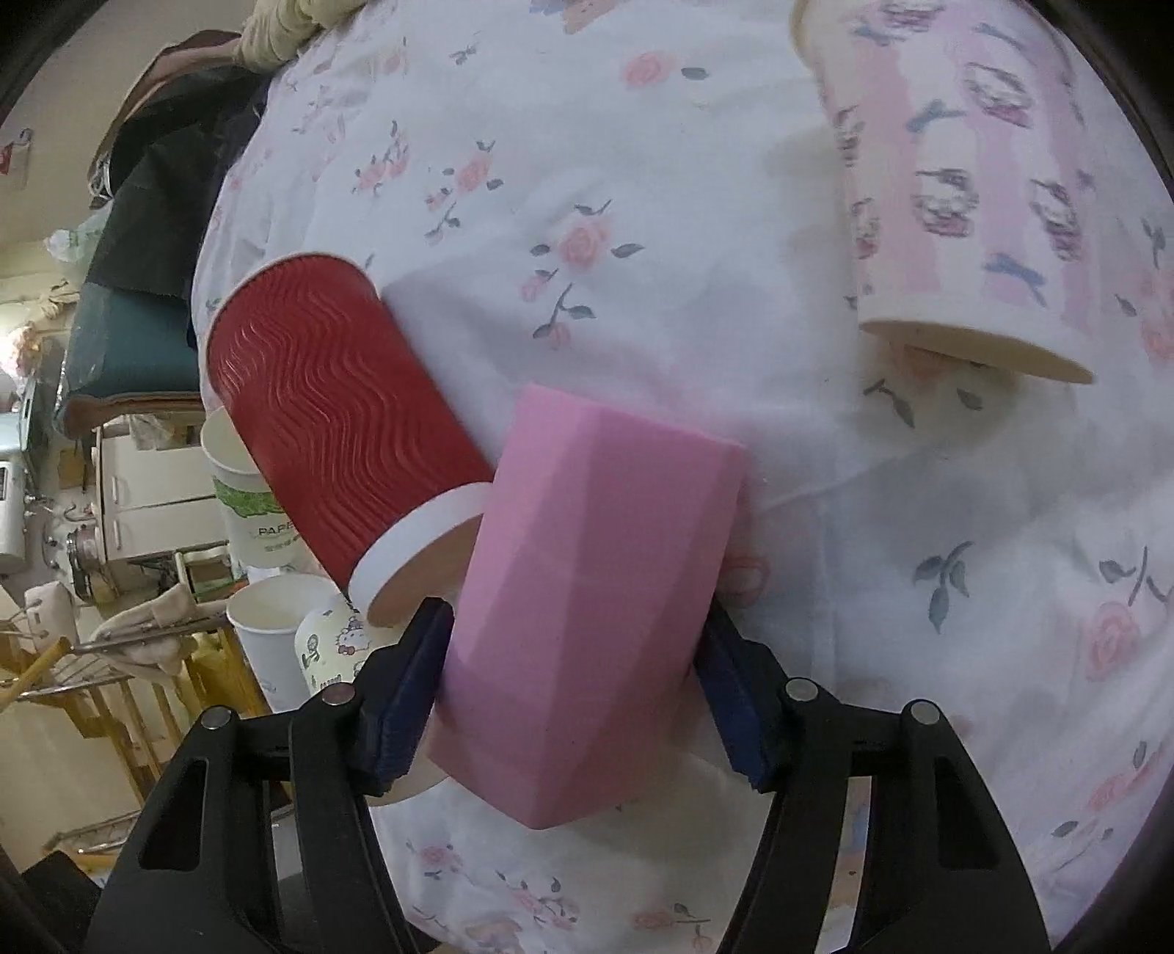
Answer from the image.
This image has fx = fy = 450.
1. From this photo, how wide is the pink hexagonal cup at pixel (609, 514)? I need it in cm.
5.0 cm.
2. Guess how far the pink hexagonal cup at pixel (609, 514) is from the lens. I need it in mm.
78 mm.
